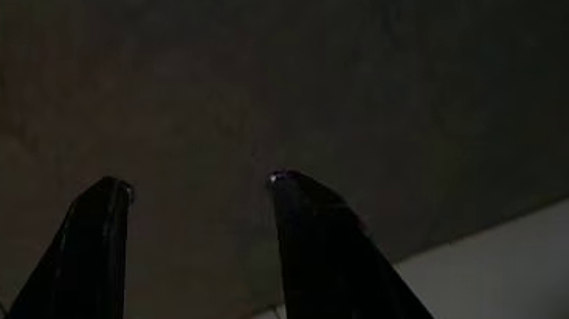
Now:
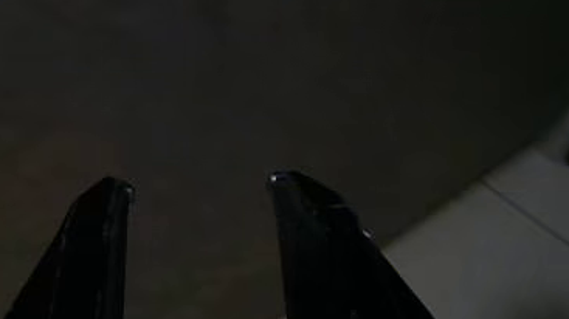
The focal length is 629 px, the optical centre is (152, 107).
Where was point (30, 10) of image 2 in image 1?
out of view
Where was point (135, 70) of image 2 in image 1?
out of view
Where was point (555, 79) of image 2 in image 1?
out of view
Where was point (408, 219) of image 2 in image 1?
[524, 203]
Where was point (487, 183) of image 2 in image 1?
out of view
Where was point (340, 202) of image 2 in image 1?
on the gripper
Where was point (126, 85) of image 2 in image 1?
out of view
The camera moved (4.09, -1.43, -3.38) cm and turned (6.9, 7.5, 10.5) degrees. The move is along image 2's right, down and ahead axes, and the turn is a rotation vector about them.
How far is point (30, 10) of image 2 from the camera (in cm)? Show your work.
Match in image 1: out of view, so can't triangulate
Estimated depth: about 36.2 cm
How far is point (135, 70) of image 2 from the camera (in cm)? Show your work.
Match in image 1: out of view, so can't triangulate
Estimated depth: about 43.7 cm
